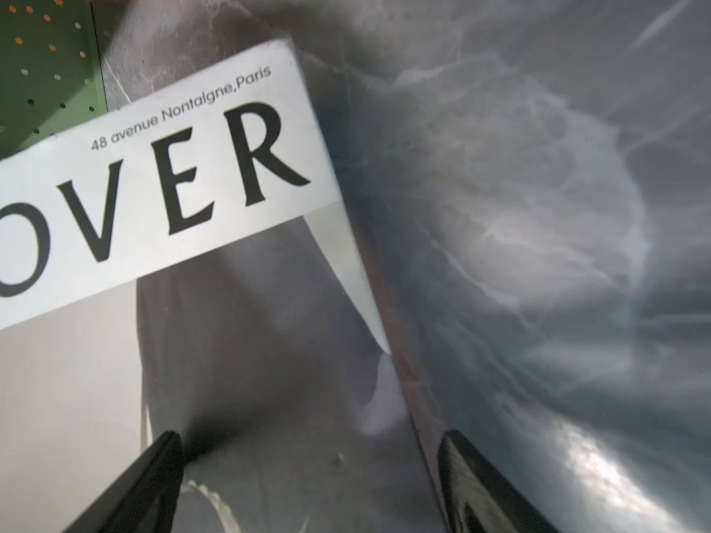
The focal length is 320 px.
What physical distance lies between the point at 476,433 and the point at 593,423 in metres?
0.036

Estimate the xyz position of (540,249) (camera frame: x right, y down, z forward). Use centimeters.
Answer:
(5.3, -0.5, 10.3)

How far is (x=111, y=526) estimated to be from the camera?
2.25 inches

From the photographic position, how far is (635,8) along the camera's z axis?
8.4 centimetres

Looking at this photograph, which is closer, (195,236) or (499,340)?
(195,236)

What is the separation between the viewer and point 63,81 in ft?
1.106

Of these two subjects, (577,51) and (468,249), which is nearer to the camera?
(577,51)

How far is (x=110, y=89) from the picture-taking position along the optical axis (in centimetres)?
34.7

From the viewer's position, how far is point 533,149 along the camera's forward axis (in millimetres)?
100

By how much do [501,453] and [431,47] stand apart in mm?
131

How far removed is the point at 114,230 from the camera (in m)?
0.093

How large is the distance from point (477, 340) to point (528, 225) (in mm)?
39

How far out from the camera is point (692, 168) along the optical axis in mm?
83

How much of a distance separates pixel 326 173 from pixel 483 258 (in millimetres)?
59

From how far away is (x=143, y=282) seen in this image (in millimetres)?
91

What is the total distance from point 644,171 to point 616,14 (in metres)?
0.035

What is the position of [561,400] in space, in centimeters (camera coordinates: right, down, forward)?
(6.0, 3.7, 10.6)

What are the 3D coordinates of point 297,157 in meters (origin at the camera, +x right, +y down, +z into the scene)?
(-0.017, -0.029, 0.091)

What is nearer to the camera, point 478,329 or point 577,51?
point 577,51

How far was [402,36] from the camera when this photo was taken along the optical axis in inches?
4.63

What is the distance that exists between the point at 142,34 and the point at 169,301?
0.300 metres
